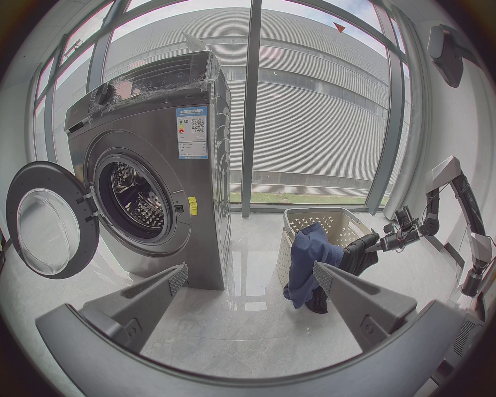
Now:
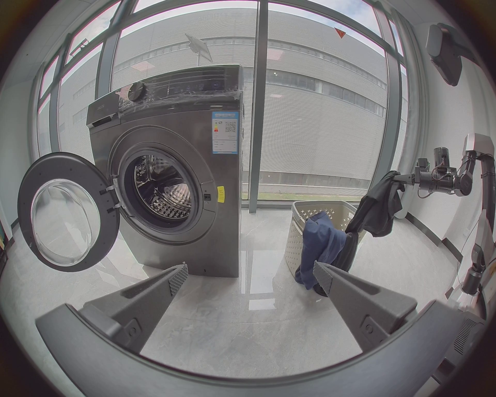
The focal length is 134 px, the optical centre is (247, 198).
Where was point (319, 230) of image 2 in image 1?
[310, 247]
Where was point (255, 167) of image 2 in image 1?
[247, 168]
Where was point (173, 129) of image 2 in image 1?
[138, 132]
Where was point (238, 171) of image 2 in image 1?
[211, 178]
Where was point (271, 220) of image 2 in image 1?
[265, 225]
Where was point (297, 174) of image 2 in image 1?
[294, 176]
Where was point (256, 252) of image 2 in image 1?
[246, 262]
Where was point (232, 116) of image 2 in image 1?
[199, 112]
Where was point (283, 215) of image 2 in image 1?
[278, 220]
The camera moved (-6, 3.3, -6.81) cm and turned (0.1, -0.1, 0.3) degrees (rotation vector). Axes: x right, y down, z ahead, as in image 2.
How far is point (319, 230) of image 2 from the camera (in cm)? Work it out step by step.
Same point in image 1: (310, 247)
Lens distortion: too large to triangulate
Depth: about 43.9 cm
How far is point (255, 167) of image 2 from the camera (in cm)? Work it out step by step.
Same point in image 1: (247, 168)
Lens distortion: small
Corrected for the turn = (247, 168) rotated by (-0.1, 0.1, -0.3) degrees = (247, 168)
Disparity in x = 247 - 255 = -8 px, too small to triangulate
Depth: about 102.5 cm
